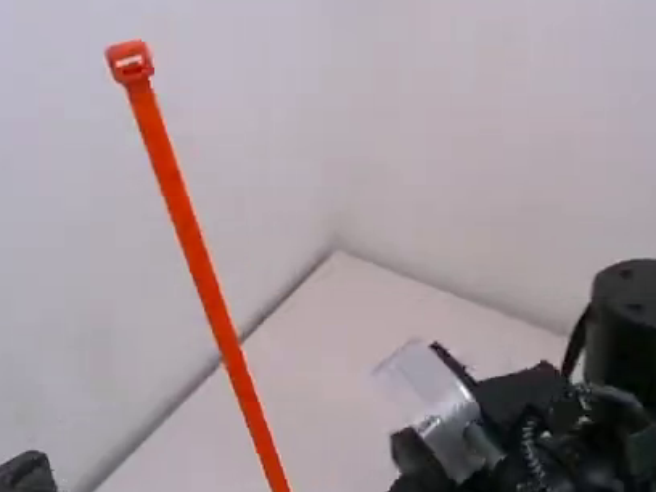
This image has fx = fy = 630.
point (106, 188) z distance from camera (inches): 20.0
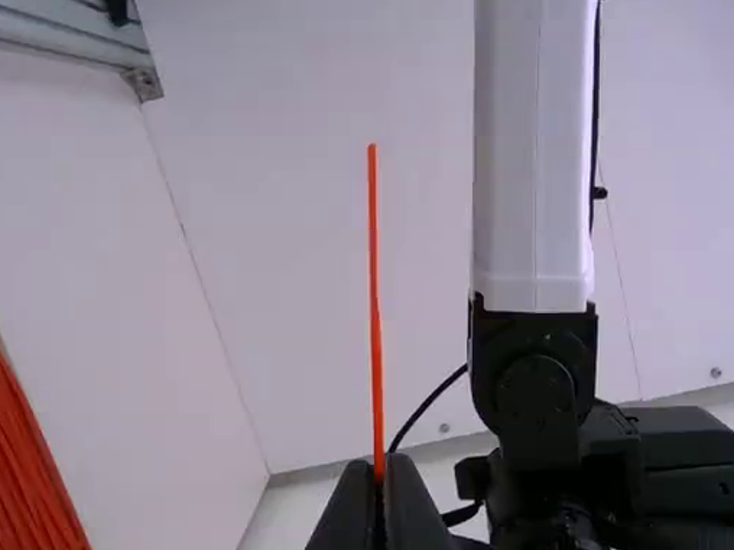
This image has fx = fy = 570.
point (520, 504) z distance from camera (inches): 10.7
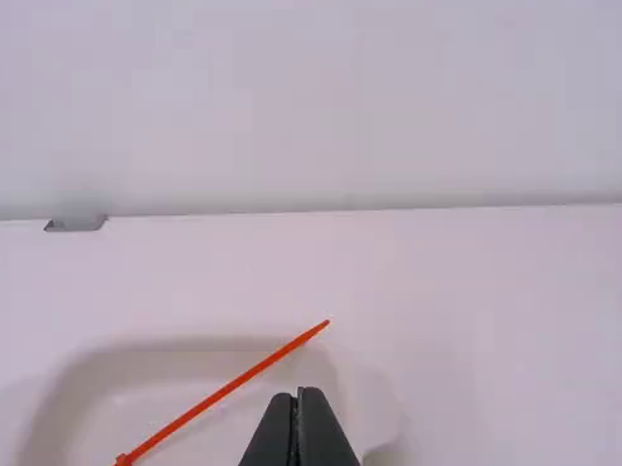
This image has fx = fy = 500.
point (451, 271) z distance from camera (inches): 18.7
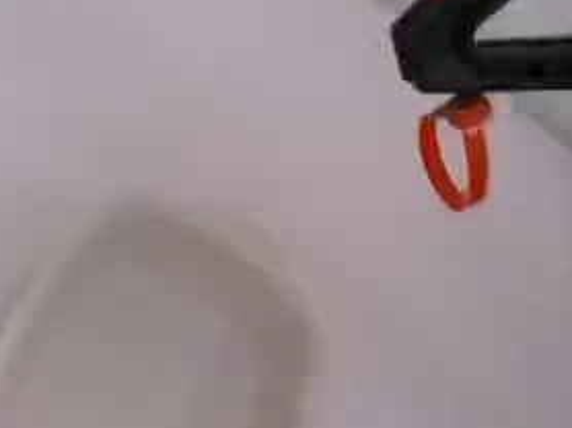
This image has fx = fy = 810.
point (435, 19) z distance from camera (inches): 7.5
